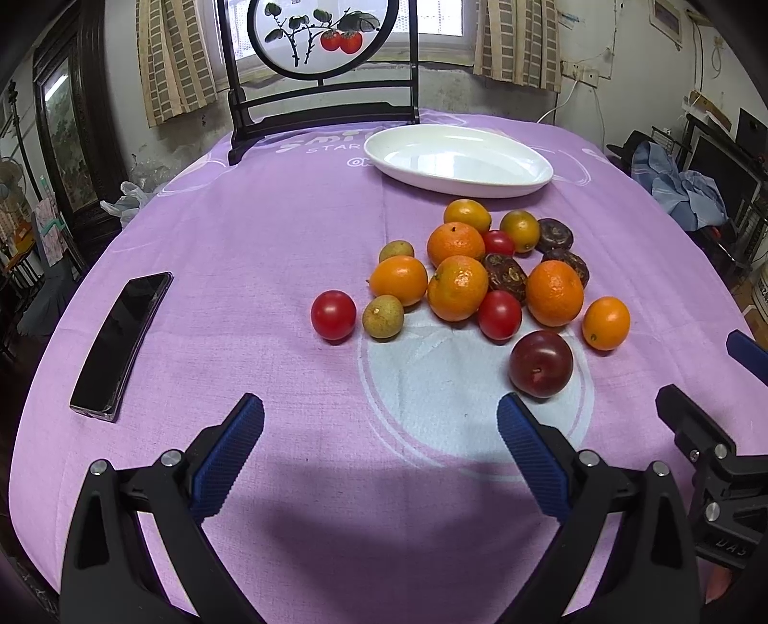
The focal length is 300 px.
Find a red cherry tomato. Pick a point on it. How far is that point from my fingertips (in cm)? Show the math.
Where the fingertips would meet: at (379, 392), depth ~ 13.1 cm
Red cherry tomato: at (334, 310), depth ~ 17.6 cm
Forward = object depth - fingertip depth = 17.6 - 13.1 = 4.5 cm
Right of the fingertips ~ -2.7 cm
Down from the fingertips ~ -3.8 cm
Total distance = sqrt(forward**2 + right**2 + down**2) = sqrt(4.5**2 + (-2.7)**2 + (-3.8)**2) = 6.5 cm
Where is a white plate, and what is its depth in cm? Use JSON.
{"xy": [444, 159], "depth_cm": 37.8}
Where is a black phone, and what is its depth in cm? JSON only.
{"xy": [129, 306], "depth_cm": 21.5}
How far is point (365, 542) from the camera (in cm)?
11.1
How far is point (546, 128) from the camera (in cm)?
50.9
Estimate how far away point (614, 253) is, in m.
0.24
